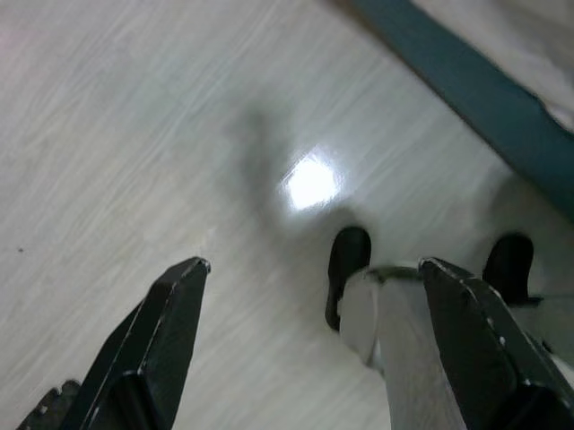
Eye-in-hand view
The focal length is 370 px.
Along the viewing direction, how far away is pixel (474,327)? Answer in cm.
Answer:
The camera is 8.2 cm from pixel (474,327).
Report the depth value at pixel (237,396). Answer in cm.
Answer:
It's 63.5 cm away.
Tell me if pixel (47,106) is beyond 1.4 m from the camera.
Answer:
no
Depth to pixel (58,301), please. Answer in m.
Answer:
It's roughly 0.622 m from the lens.
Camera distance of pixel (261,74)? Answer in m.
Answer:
Roughly 0.603 m from the viewpoint.
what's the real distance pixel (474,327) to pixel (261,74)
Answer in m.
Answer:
approx 0.588 m
